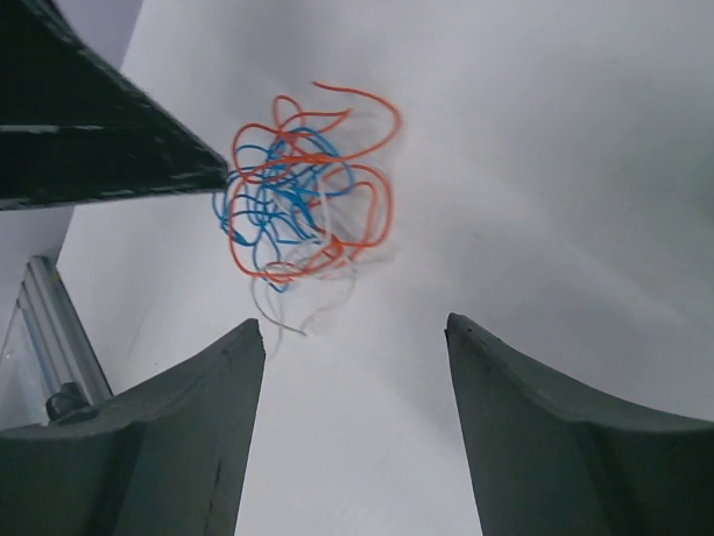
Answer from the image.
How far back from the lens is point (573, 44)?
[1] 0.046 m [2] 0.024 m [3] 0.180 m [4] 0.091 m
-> [3] 0.180 m
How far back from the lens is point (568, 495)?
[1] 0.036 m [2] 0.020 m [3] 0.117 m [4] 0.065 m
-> [4] 0.065 m
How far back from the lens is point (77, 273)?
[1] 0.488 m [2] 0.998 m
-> [1] 0.488 m
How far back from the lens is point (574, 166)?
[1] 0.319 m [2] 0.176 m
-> [2] 0.176 m
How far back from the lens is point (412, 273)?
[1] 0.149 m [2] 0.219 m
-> [2] 0.219 m
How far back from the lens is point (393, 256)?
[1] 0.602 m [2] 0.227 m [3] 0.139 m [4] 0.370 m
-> [2] 0.227 m
